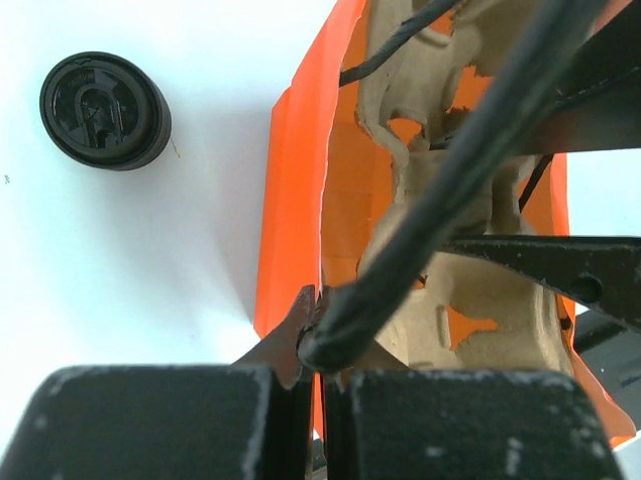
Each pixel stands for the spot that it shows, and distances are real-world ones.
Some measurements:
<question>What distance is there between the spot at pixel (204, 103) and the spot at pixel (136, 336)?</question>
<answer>8.8 inches</answer>
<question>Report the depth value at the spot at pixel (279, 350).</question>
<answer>3.4 inches</answer>
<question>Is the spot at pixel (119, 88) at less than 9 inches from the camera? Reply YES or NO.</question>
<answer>NO</answer>
